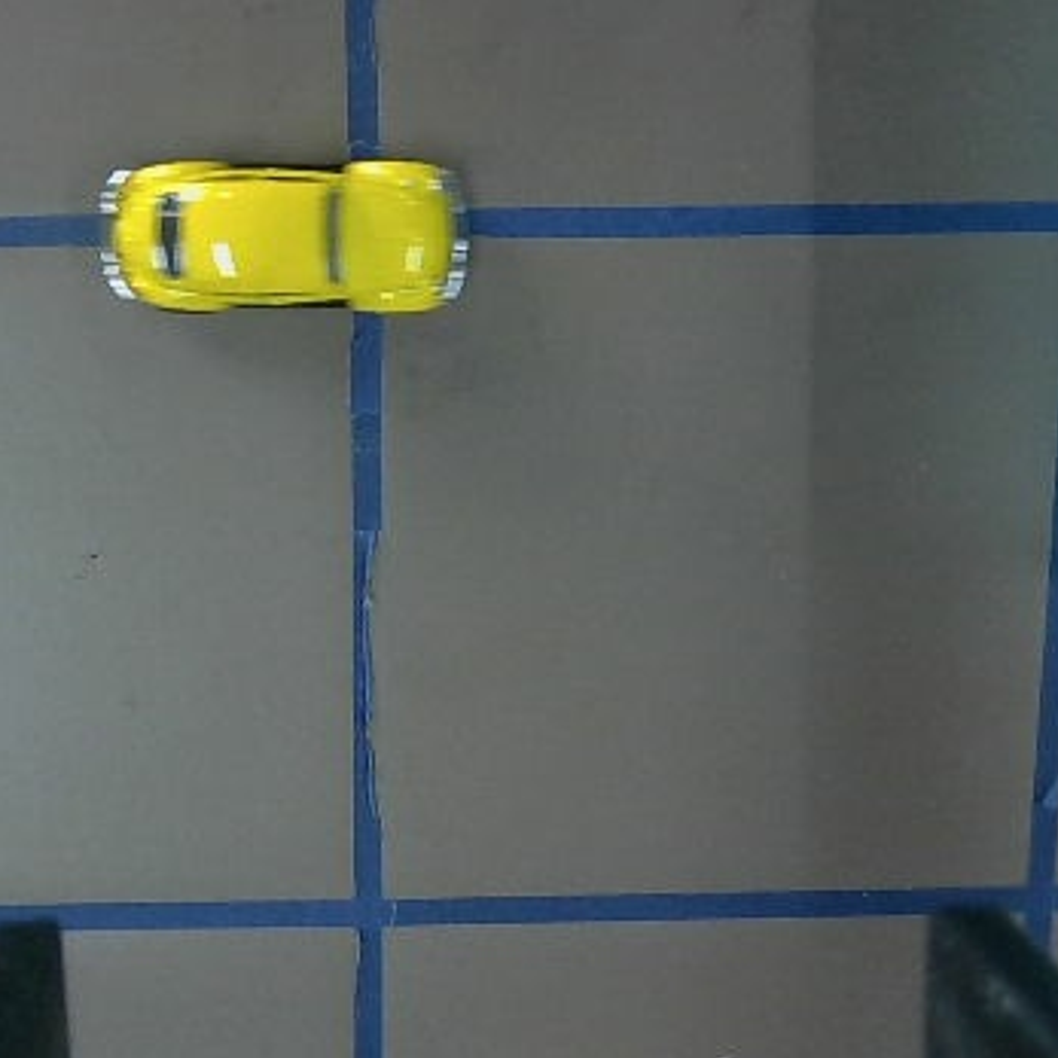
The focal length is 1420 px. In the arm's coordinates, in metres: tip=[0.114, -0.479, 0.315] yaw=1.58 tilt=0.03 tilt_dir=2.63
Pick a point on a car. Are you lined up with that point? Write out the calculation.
Car: at (202, 233)
Going straight down, the gripper lands at: (404, 526)
Error right in the image ≈ -0.060 m
Error up in the image ≈ 0.098 m
Image right, in the arm's axes = (cos(yaw), sin(yaw)) = (cos(1.58), sin(1.58)) = (-0.009, 1.000)
Image up, in the arm's axes = (-sin(yaw), cos(yaw)) = (-1.000, -0.009)
Move = error right × image right + error up × image up = -0.060 × (-0.009, 1.000) + 0.098 × (-1.000, -0.009) = (-0.097, -0.061) m
Goal = tip + move = (0.114, -0.479) + (-0.097, -0.061) = (0.017, -0.540) m
Distance to move = √((-0.097)² + (-0.061)²) = 0.115 m
Lined up (within 0.02 m)? 0.115 ≥ 0.02, so no
